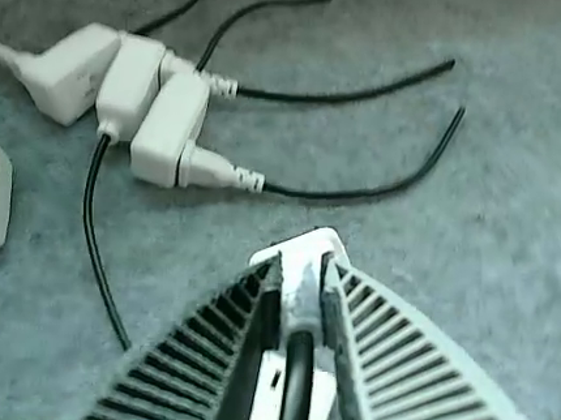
The width of the white plug at (128, 91) is 2.3 centimetres.
The white plug at (128, 91) has a depth from the camera of 27.0 centimetres.
